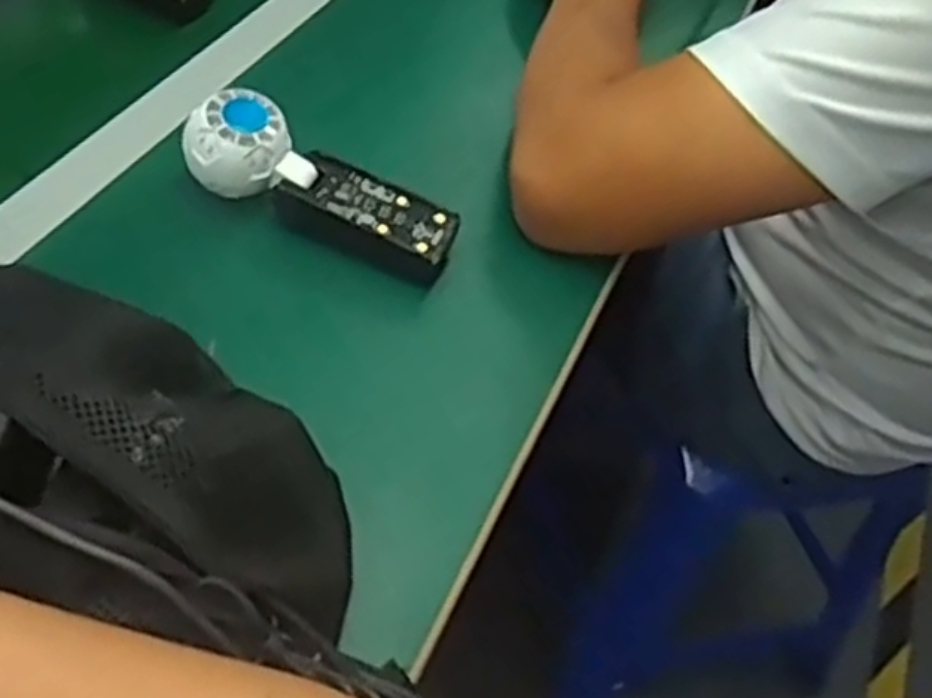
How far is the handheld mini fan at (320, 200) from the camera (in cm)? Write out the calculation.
Edge pixels: (186, 120), (450, 253)
Real size ≈ 17.7 cm
Size in pixels = √((450 - 186)² + (253 - 120)²) = 296 px
Focal length ≈ 990 px
Depth = focal length × real size / size in pixels = 990 × 17.7 / 296 = 59.2 cm
